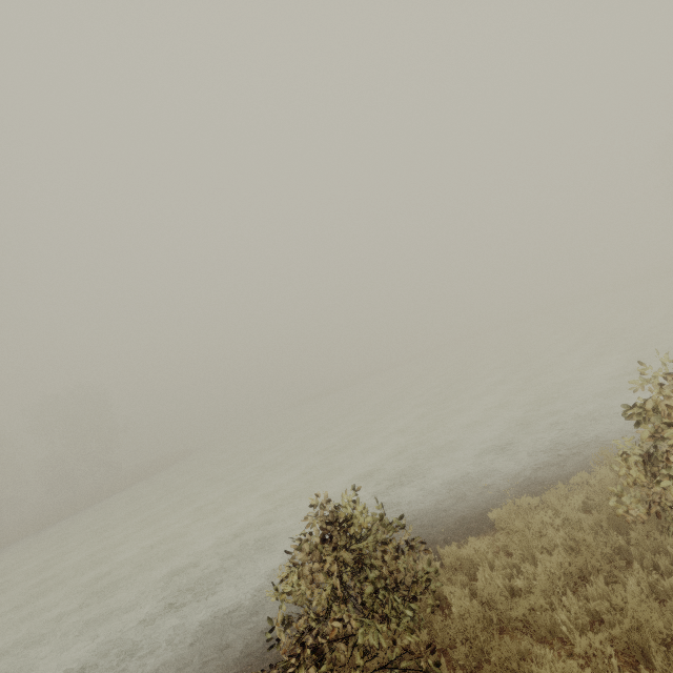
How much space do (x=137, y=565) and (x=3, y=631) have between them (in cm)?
438

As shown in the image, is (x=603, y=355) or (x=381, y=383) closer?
(x=603, y=355)

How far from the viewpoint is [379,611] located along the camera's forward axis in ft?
18.5

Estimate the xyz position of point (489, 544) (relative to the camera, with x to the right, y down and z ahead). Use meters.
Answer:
(3.04, 4.13, 6.70)

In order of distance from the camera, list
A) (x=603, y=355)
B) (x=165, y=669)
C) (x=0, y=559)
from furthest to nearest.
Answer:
(x=0, y=559) → (x=603, y=355) → (x=165, y=669)

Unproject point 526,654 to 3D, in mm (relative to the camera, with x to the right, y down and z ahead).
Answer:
(2494, 4180, 4422)

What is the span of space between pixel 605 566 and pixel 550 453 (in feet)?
17.4

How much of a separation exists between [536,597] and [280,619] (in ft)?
11.7

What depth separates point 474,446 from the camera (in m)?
12.4

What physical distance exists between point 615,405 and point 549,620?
9.47 metres

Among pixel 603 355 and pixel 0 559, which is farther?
pixel 0 559

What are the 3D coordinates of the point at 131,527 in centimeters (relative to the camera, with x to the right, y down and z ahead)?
(-1228, 1146, 2020)

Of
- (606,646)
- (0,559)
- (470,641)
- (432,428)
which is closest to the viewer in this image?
(606,646)

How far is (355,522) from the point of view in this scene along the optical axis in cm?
475

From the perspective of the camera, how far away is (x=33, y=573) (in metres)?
18.2

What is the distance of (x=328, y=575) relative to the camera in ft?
15.9

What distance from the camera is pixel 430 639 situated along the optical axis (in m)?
5.18

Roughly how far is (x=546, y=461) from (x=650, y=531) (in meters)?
4.08

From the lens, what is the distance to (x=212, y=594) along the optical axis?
9.09m

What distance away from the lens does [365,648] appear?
4.72m

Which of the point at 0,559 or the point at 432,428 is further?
the point at 0,559

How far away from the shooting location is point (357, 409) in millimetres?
33938
